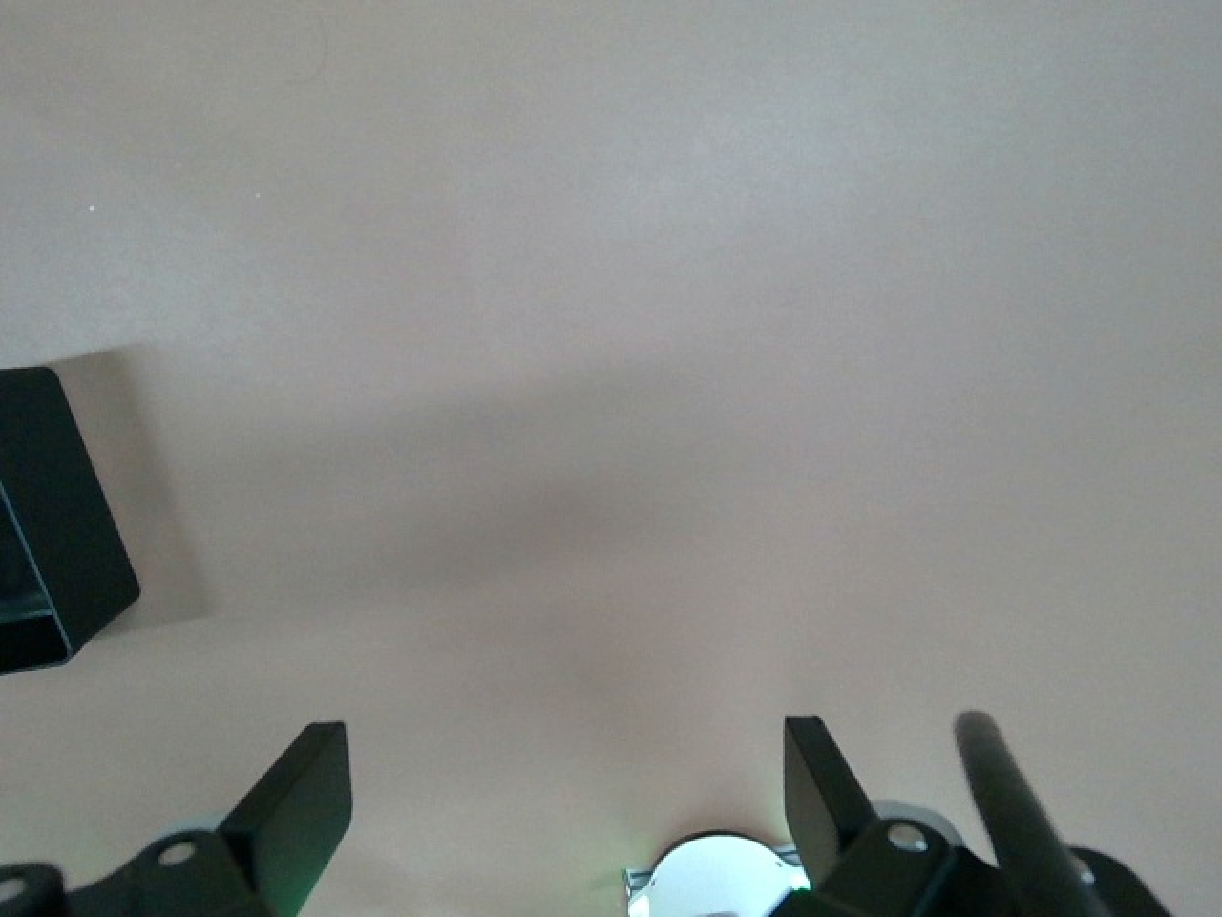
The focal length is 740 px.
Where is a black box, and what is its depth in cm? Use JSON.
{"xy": [65, 568], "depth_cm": 58.7}
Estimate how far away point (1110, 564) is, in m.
0.632
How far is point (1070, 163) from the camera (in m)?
0.552
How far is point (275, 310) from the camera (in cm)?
61.0
